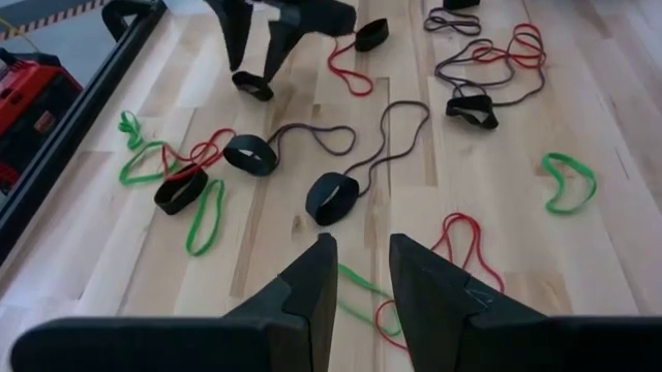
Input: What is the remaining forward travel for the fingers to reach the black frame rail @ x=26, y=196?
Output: The approach depth from the fingertips to the black frame rail @ x=26, y=196 is about 21.1 centimetres.
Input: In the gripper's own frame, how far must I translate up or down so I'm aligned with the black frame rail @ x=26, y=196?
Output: For the arm to point straight at the black frame rail @ x=26, y=196, its up/down shift in the gripper frame is 6.5 centimetres down.
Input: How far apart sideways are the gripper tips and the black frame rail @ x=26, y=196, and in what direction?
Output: To be in line with the black frame rail @ x=26, y=196, the fingertips should slide 31.8 centimetres left.
